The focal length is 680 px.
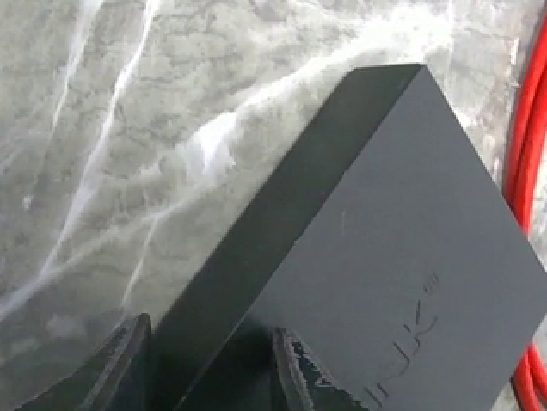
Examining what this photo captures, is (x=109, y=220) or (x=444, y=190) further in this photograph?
(x=444, y=190)

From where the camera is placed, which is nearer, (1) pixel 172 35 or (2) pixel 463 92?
(1) pixel 172 35

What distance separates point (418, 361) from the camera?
17.6 cm

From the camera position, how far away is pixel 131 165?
154 mm

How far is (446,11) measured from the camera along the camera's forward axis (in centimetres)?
21.1

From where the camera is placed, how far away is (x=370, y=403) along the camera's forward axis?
0.551 ft

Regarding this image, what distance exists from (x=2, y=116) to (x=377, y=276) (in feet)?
0.298

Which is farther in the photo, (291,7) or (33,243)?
(291,7)

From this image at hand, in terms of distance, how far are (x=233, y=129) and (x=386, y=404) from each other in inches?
3.16

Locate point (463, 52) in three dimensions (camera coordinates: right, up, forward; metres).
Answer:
(0.059, 0.048, 0.218)

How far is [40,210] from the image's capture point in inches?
5.59

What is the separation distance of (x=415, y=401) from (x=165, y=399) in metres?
0.074

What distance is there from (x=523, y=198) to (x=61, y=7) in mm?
164

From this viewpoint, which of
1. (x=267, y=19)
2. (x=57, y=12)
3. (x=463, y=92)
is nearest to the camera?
(x=57, y=12)

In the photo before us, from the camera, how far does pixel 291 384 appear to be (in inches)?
4.23

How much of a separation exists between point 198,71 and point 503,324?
0.371 feet

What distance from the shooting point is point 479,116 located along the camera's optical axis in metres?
0.226

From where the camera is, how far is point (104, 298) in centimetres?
15.2

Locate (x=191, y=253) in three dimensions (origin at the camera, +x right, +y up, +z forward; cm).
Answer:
(-2.0, -1.2, 16.5)

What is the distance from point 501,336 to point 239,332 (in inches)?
3.72

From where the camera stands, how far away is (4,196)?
13.7cm

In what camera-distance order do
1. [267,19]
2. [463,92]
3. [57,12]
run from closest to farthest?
[57,12] < [267,19] < [463,92]

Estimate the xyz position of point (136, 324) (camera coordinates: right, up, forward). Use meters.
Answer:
(-0.029, -0.025, 0.141)
